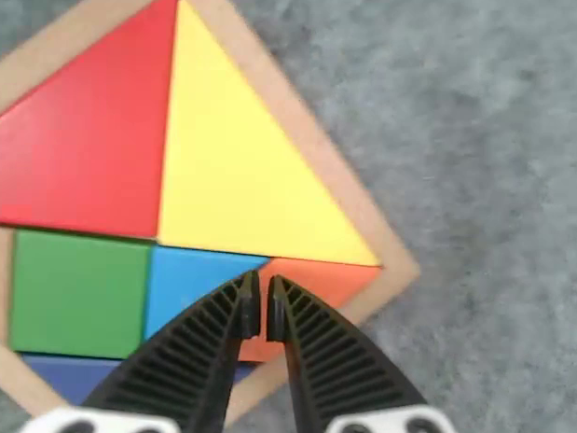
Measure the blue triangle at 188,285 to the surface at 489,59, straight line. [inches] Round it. 5in
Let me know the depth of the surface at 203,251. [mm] 126mm
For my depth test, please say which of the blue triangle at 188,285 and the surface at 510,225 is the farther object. The surface at 510,225
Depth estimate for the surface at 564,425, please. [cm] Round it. 18cm
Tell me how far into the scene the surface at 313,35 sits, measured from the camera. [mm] 133mm
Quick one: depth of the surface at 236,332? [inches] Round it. 4in
